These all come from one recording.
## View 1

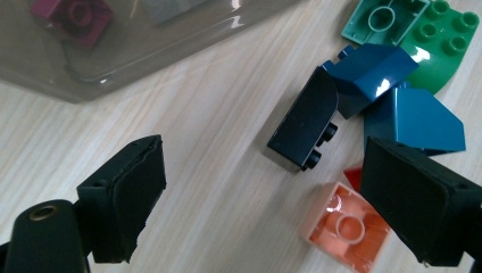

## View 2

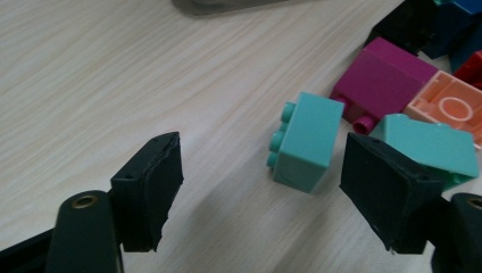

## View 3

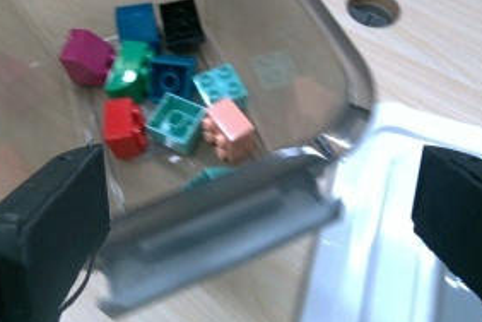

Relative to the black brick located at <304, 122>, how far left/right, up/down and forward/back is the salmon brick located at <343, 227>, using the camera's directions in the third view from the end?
1.9 cm right, 5.0 cm down, 0.1 cm back
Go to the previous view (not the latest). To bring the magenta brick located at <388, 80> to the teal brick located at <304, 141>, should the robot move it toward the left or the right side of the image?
left
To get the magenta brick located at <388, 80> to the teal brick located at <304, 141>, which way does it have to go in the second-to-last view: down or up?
down
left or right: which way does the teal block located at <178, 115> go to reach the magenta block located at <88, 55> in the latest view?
left
